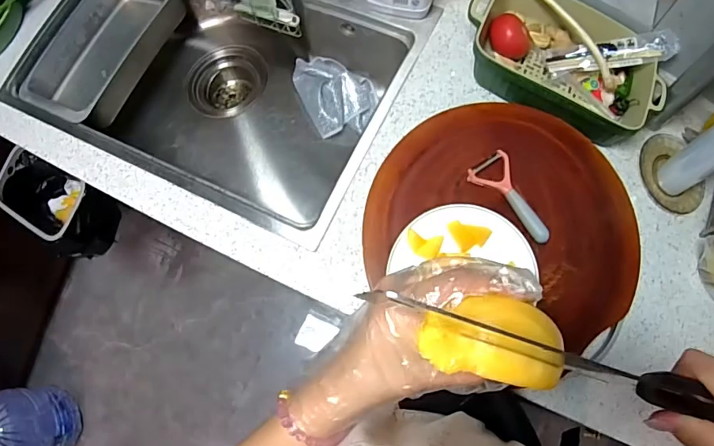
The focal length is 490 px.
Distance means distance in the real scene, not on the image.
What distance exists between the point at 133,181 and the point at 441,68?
52.0 cm

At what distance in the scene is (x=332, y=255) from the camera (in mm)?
677

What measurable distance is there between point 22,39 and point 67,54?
0.394 feet

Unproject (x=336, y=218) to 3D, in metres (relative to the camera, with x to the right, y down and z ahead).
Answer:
(-0.028, -0.006, 0.694)

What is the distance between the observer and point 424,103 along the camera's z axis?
0.738 meters

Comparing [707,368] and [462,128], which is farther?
[462,128]

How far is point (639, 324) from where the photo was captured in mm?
639

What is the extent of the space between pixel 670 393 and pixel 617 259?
481 mm

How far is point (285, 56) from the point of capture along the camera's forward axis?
97.6 cm

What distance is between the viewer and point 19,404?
1070 mm

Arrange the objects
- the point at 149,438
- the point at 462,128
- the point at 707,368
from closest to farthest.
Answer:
the point at 707,368 → the point at 462,128 → the point at 149,438

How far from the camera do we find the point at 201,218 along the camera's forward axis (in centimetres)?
69.7

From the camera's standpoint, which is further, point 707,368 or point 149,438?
point 149,438

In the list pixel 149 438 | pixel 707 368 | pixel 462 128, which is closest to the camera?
pixel 707 368

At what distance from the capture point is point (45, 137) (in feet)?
2.445

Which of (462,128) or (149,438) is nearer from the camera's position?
(462,128)

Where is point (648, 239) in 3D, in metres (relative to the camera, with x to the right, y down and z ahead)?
(0.462, 0.016, 0.671)

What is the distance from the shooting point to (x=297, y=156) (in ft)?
3.139

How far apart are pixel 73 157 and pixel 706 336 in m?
1.101

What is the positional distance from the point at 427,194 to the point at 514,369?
41.8 centimetres

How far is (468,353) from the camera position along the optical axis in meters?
0.263

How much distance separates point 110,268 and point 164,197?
0.936 metres

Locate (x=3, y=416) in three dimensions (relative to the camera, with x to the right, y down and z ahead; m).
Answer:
(-1.003, 0.513, 1.014)
